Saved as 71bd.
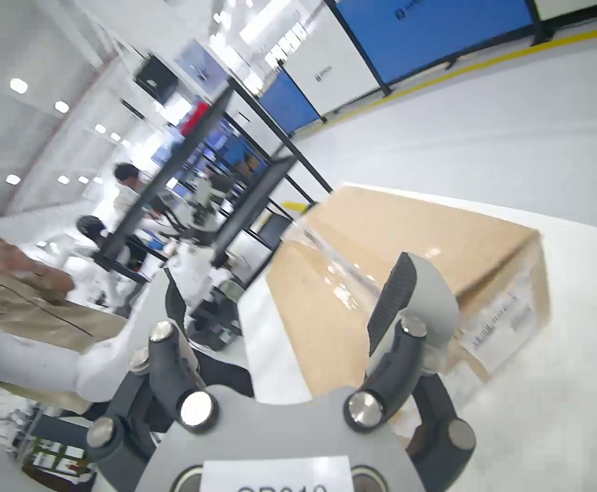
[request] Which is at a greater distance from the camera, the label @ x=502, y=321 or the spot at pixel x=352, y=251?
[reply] The spot at pixel x=352, y=251 is more distant.
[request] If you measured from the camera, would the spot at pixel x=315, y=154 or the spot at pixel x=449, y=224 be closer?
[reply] The spot at pixel x=449, y=224 is closest.
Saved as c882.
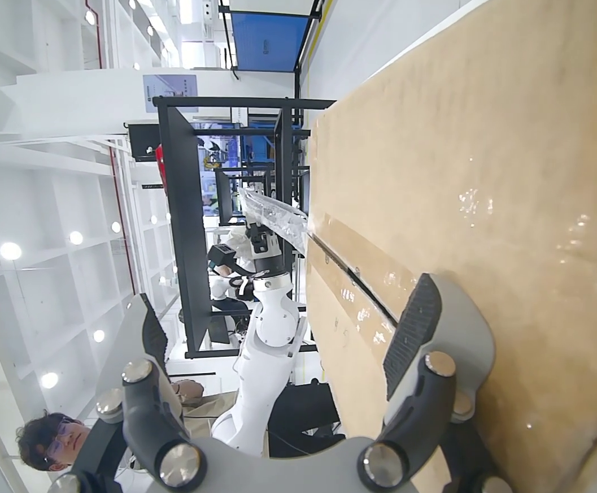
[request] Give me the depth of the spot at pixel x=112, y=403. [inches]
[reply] Somewhere near 2.7 inches.
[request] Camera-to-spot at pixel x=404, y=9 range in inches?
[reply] I'd estimate 59.7 inches.
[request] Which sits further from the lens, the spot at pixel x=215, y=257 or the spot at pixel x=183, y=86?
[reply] The spot at pixel x=183, y=86 is farther.
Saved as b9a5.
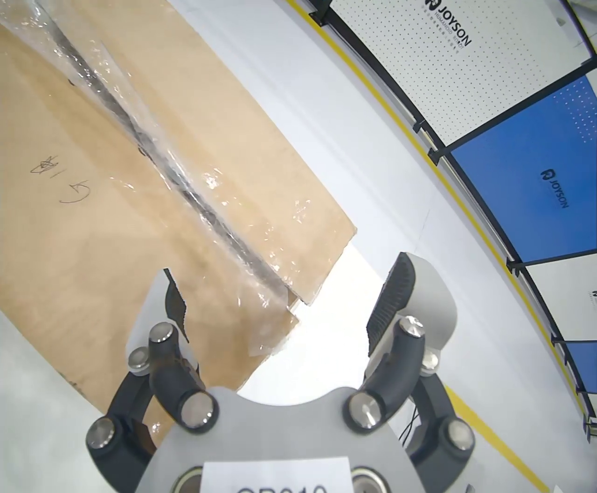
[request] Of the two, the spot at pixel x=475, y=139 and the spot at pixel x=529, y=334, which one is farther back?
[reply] I'd go with the spot at pixel x=529, y=334.
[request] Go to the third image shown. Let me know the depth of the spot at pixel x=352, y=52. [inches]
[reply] 68.6 inches, roughly.
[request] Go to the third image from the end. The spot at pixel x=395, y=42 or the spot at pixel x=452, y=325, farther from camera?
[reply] The spot at pixel x=395, y=42 sits farther back.
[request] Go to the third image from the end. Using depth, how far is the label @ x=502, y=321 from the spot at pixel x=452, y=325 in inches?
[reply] 6.9 inches
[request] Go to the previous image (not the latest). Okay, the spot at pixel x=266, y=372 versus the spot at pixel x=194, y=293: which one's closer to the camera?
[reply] I'd say the spot at pixel x=266, y=372.
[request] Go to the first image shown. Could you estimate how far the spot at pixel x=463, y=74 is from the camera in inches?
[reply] It's 65.2 inches away.
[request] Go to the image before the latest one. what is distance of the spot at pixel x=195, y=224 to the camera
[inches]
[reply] The camera is 37.2 inches from the spot at pixel x=195, y=224.
